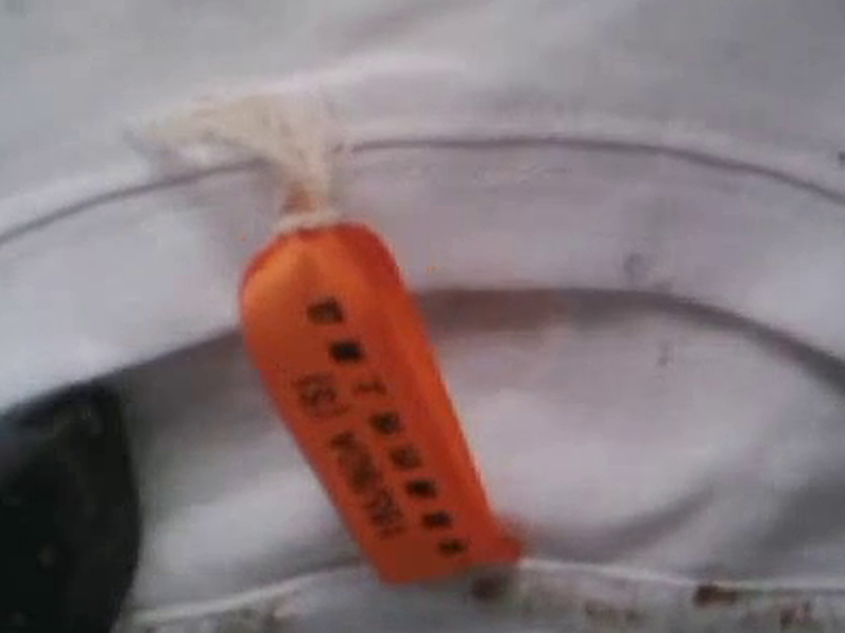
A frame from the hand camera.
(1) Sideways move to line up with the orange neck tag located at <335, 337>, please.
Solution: 0.020 m left
